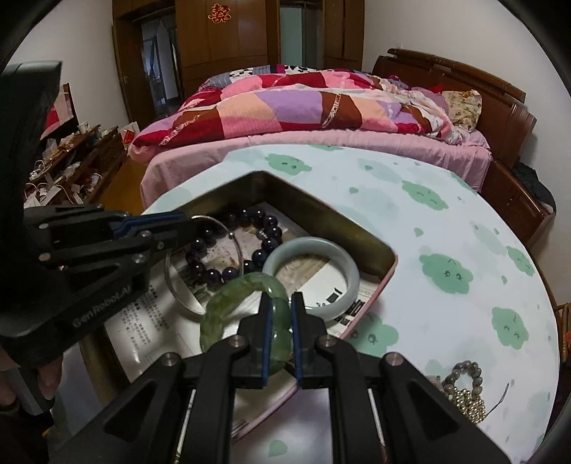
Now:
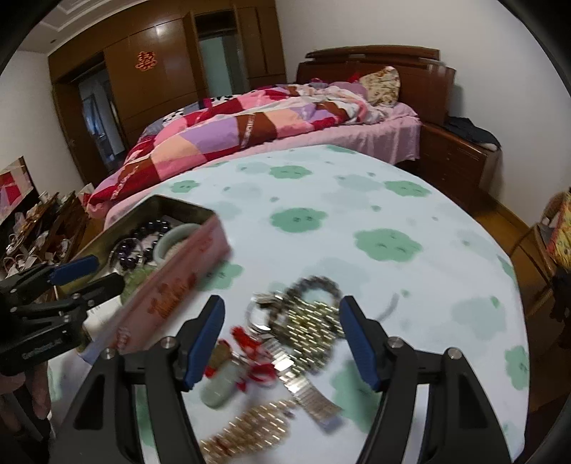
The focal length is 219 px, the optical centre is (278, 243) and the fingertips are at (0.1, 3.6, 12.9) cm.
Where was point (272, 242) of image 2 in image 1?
[427, 300]
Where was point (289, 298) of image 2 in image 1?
[450, 387]
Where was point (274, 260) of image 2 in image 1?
[431, 327]
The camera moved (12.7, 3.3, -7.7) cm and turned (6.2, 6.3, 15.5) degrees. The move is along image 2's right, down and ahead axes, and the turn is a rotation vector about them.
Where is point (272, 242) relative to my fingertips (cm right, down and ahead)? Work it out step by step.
In image 1: (427, 300)
Lens distortion: too large to triangulate
Estimated depth ≈ 23.5 cm
Right of the camera = (x − centre x) × depth / focal length = (272 − 278) × 23.5 / 219 = -0.6 cm
Down from the camera = (y − centre y) × depth / focal length = (242 − 243) × 23.5 / 219 = -0.1 cm
From the fingertips = (right, down, depth) − fingertips = (-0.6, -0.1, 23.5) − (0.1, 3.6, 12.9) = (-0.7, -3.7, 10.6) cm
Between the fingers? no
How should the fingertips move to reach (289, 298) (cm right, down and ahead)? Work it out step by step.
In image 1: (450, 387)
Lens distortion: too large to triangulate
Estimated depth ≈ 17.4 cm
Right of the camera = (x − centre x) × depth / focal length = (289 − 278) × 17.4 / 219 = 0.9 cm
Down from the camera = (y − centre y) × depth / focal length = (298 − 243) × 17.4 / 219 = 4.4 cm
From the fingertips = (right, down, depth) − fingertips = (0.9, 4.4, 17.4) − (0.1, 3.6, 12.9) = (0.8, 0.8, 4.5) cm
Between the fingers? no
